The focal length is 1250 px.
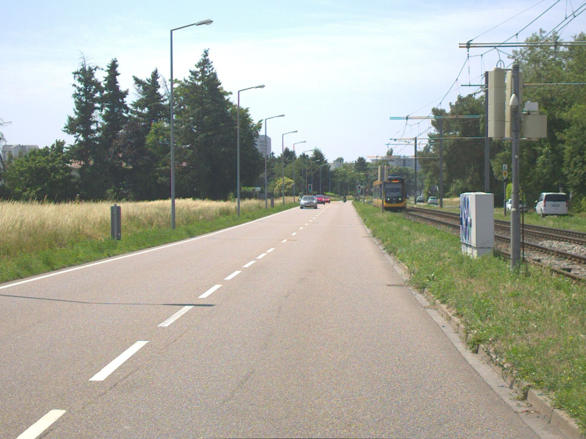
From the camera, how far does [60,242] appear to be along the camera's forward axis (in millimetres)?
32493

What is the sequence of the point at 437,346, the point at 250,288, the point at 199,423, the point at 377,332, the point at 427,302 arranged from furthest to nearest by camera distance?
the point at 250,288, the point at 427,302, the point at 377,332, the point at 437,346, the point at 199,423

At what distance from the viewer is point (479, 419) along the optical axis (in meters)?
8.82

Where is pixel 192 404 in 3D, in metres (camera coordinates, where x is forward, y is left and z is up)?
(9.47, 0.76, -1.38)

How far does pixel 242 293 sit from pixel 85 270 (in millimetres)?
6868

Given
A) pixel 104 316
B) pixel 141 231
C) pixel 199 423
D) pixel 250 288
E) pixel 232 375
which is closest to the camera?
pixel 199 423

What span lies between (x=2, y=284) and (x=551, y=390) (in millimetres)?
14280

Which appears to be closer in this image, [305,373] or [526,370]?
[526,370]

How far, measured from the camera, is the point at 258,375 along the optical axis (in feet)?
35.8

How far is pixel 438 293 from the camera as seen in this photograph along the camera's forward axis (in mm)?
19601

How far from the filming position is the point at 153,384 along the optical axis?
10328 mm

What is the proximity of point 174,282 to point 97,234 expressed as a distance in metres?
16.2

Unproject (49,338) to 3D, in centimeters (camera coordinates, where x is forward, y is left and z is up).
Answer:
(1368, 265, -129)

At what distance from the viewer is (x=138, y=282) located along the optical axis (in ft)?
73.9

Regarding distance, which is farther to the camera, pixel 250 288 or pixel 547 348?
pixel 250 288

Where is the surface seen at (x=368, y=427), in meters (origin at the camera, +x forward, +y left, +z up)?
(8.52, -0.51, -1.40)

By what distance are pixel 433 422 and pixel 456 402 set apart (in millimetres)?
917

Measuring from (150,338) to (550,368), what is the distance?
529cm

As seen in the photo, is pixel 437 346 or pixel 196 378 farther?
pixel 437 346

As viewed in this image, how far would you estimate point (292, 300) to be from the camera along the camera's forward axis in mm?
19154

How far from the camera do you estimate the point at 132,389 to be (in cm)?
1006

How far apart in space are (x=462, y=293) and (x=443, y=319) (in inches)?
61.2

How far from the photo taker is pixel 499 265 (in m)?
22.1
